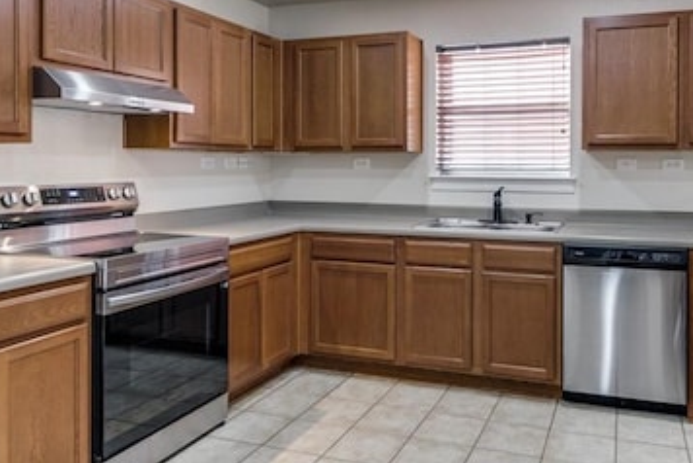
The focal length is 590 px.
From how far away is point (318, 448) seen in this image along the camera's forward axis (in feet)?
9.59

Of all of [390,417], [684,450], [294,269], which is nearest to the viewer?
[684,450]

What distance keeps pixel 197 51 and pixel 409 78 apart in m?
1.33

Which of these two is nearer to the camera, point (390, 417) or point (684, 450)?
point (684, 450)

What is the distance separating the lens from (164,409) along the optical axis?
2833 mm

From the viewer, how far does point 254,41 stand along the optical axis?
390 cm

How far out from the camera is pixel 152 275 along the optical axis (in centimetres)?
269

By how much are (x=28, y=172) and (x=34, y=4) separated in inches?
30.5

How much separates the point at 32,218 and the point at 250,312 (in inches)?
46.3

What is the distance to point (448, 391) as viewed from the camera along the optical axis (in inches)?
140

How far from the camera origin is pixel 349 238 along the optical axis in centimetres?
377

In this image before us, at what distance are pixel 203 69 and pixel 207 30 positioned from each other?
0.24 meters

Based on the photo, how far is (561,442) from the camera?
2854mm

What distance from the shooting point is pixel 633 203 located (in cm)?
353

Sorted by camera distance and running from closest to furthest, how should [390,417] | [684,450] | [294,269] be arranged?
1. [684,450]
2. [390,417]
3. [294,269]

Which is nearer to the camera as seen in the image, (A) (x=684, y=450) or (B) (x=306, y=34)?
(A) (x=684, y=450)

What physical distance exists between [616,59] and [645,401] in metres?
1.91

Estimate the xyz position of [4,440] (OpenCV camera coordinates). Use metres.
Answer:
(-1.14, 0.69, 2.25)

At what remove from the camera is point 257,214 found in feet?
14.7

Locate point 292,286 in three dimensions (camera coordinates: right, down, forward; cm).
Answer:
(-32, 33, 382)

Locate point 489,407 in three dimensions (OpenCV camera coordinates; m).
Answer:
(0.80, 0.96, 3.30)

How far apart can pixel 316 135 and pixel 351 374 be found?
63.4 inches
